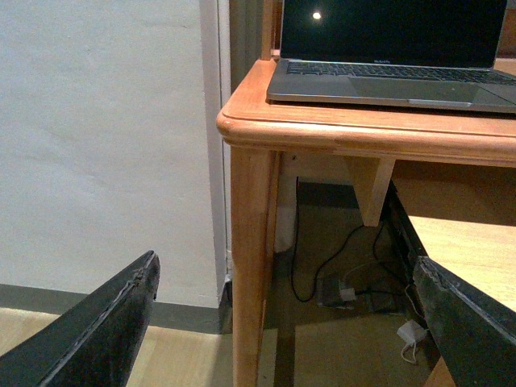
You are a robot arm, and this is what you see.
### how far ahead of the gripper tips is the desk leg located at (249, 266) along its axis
The forward distance from the fingertips along the tool axis to the desk leg located at (249, 266) is 20.9 centimeters.

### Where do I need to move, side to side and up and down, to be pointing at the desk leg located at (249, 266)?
Depth aside, aligning with the desk leg located at (249, 266) needs a move of 1.8 centimeters left and 18.9 centimeters down.

